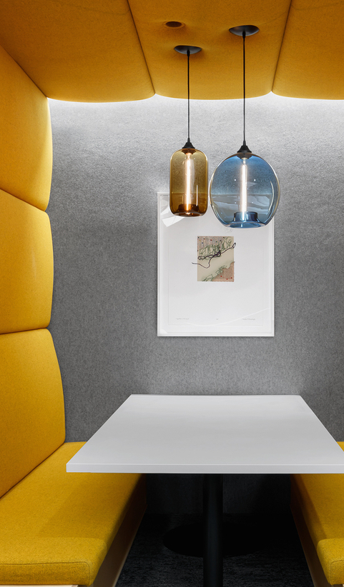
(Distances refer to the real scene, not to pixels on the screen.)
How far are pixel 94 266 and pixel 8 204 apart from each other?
2.84 feet

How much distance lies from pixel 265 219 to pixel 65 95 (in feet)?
4.88

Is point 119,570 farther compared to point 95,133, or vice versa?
point 95,133

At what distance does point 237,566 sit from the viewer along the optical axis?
2828 millimetres

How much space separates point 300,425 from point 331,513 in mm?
375

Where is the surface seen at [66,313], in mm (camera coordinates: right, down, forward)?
(-622, 118, 3521)

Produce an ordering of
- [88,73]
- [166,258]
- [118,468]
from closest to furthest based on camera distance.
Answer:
1. [118,468]
2. [88,73]
3. [166,258]

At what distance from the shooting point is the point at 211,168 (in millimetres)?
3451

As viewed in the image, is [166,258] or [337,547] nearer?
[337,547]

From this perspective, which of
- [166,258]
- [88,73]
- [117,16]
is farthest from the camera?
[166,258]

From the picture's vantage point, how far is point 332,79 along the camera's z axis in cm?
297

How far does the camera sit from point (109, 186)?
353cm

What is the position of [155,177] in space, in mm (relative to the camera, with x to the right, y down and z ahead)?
(-96, -686, 3511)

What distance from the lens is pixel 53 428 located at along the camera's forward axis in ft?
10.5

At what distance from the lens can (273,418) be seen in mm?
2607

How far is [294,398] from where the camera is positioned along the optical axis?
3212 millimetres

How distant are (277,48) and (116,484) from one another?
2153 millimetres

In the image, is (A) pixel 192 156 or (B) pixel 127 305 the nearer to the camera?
(A) pixel 192 156

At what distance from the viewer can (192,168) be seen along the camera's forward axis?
8.54 ft

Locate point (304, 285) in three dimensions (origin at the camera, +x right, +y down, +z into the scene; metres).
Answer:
(0.78, -0.05, 3.45)

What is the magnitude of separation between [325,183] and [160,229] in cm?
100

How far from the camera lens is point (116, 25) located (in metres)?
2.47

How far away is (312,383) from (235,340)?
52 cm
